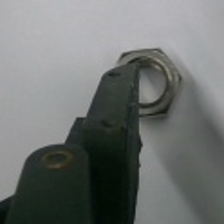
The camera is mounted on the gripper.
Prompt: Give me the depth of the spot at [208, 170]. Measure in millimetres.
Response: about 126 mm

Prompt: Now determine: the spot at [69, 174] or the small silver hexagonal metal nut seen at [154, 80], which is farther from the camera?
Response: the small silver hexagonal metal nut seen at [154, 80]

Prompt: Estimate the distance from the camera to the spot at [214, 11]. Measure in millimetres.
Response: about 128 mm

Prompt: The spot at [187, 84] is how far from the camera? Measure in millimetres.
Response: about 129 mm

Prompt: What depth does the camera see the spot at [96, 36] at? Measure in millimetres.
Response: about 136 mm

